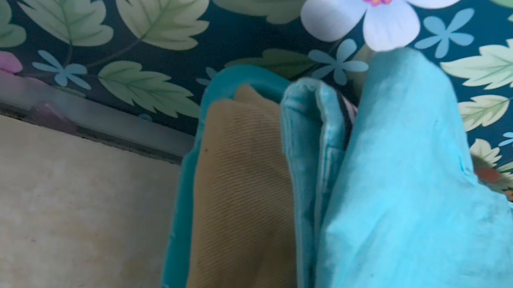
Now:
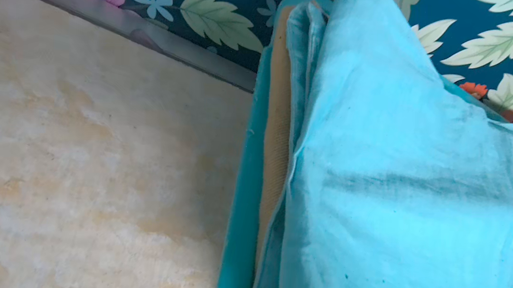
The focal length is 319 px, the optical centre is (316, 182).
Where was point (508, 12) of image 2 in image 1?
[483, 86]
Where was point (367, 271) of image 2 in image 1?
out of view
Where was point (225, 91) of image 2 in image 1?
[160, 172]
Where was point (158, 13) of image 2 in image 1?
[70, 81]
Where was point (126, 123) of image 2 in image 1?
[20, 236]
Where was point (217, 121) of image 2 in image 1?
[150, 213]
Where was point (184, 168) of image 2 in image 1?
[105, 283]
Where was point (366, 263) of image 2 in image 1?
out of view
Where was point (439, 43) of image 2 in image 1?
hidden
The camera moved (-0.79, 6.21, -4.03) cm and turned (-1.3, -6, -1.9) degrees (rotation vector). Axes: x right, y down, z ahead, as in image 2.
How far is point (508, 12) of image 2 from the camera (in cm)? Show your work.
Same point in image 1: (483, 86)
Lens distortion: small, but non-square pixels can throw off triangulation
Depth ≈ 25.1 cm
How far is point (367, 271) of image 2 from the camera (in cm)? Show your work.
Same point in image 1: out of view, so can't triangulate
Depth ≈ 15.3 cm
